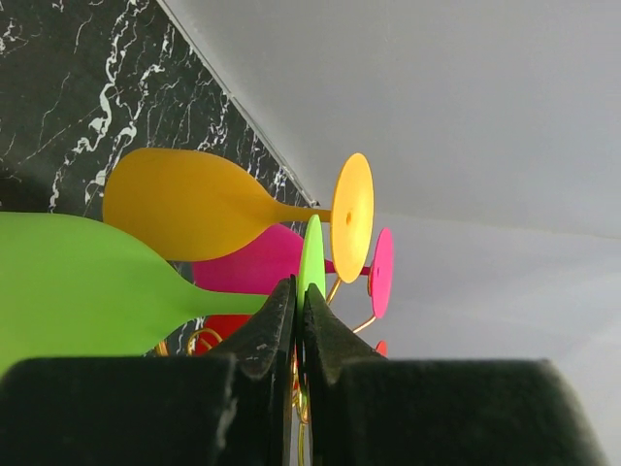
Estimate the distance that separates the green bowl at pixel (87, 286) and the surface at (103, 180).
About 35.0 cm
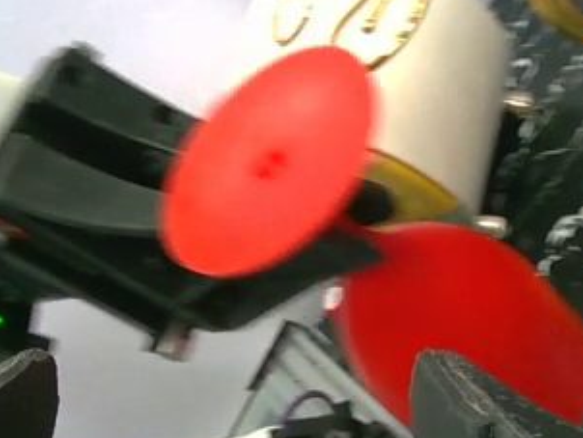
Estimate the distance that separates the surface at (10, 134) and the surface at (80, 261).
About 4.7 cm
